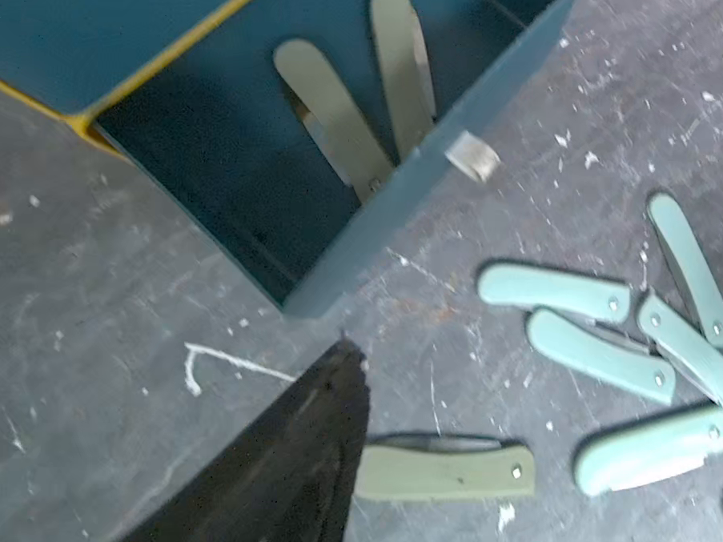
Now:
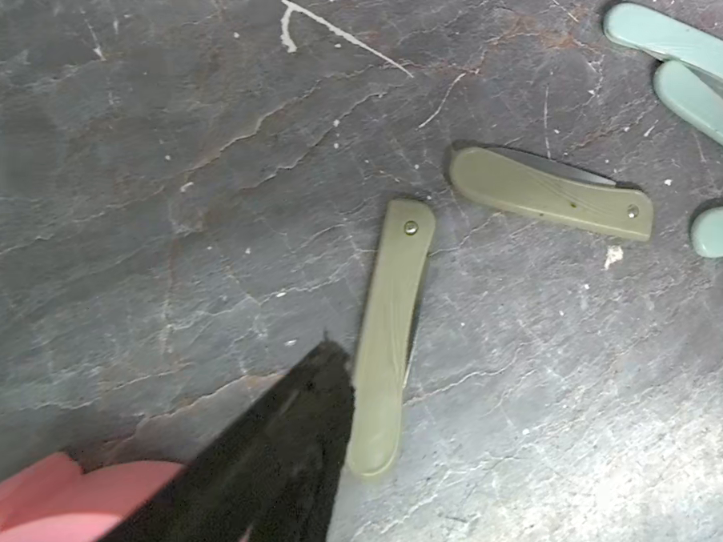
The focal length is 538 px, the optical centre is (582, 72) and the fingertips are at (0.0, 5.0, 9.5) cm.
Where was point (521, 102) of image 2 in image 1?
[409, 384]
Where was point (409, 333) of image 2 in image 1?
out of view
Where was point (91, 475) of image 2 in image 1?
out of view
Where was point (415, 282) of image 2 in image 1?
out of view
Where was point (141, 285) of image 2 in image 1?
out of view
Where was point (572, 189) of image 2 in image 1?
[459, 463]
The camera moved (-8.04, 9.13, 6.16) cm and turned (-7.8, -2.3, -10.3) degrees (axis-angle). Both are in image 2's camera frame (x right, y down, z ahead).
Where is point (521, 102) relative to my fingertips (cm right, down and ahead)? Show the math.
Same point in image 1: (409, 384)
Lens distortion: small, but non-square pixels can throw off triangulation
Depth by eye ≈ 27.1 cm
Right of the camera = (x - centre x) × depth / focal length = (521 - 582) × 27.1 / 538 = -3.1 cm
Down from the camera = (y - centre y) × depth / focal length = (102 - 72) × 27.1 / 538 = 1.5 cm
Offset = (right, down, depth) - fingertips = (-3.1, 1.5, 27.1) - (0.0, 5.0, 9.5) = (-3.1, -3.5, 17.6) cm
Would closing now pinch that exact spot? no
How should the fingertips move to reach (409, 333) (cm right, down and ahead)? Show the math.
Same point in image 1: out of view, so can't triangulate
Depth by eye ≈ 23.3 cm
Right of the camera ≈ -7.5 cm
Down from the camera ≈ 10.6 cm
Offset = (right, down, depth) - fingertips = (-7.5, 10.6, 23.3) - (0.0, 5.0, 9.5) = (-7.5, 5.6, 13.8) cm
Would closing now pinch that exact spot? no
